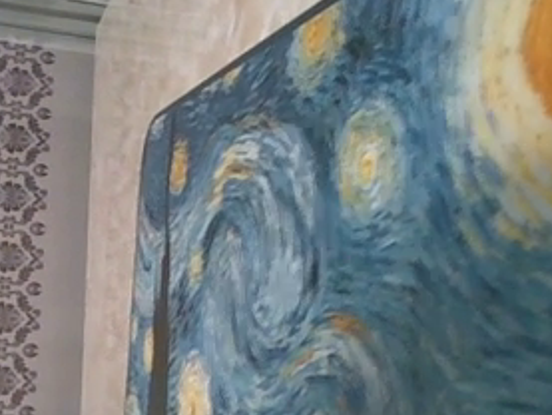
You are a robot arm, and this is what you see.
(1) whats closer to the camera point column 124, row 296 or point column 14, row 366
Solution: point column 124, row 296
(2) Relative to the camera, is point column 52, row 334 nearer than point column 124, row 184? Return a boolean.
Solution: False
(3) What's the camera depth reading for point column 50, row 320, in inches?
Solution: 29.1
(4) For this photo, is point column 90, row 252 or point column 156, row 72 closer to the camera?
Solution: point column 156, row 72
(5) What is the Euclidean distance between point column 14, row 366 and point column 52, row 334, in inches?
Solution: 1.9
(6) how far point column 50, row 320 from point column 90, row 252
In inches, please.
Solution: 4.0
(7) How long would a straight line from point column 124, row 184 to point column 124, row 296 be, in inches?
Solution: 3.4
